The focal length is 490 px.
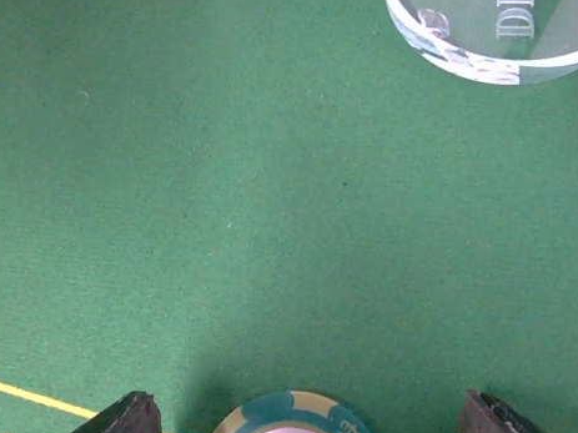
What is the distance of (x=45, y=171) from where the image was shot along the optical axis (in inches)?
4.99

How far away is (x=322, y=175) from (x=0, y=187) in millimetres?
84

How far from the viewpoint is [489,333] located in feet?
0.319

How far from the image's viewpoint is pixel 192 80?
12.6 cm

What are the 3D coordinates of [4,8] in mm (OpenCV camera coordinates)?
(-81, -59, 144)

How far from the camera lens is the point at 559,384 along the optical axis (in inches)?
3.64

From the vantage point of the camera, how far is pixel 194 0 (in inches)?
5.24

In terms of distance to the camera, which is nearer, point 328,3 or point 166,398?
point 166,398

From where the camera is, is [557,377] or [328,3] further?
[328,3]

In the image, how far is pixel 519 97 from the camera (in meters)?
0.110

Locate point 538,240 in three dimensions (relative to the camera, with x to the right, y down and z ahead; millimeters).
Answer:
(53, 5, 101)

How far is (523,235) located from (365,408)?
50 millimetres

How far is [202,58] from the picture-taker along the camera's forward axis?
0.127 metres

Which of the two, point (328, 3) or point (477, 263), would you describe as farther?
point (328, 3)

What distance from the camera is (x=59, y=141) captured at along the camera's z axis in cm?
12.8

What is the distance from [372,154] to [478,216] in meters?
0.027

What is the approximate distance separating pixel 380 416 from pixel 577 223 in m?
0.058

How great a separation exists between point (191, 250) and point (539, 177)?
79mm

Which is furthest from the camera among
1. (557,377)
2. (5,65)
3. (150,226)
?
(5,65)

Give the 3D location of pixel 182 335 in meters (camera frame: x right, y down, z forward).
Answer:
(-0.024, 0.027, 0.108)

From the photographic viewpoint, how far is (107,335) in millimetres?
112

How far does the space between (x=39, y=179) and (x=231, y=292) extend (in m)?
0.060

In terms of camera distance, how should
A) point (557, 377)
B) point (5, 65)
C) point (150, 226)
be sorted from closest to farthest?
point (557, 377) < point (150, 226) < point (5, 65)
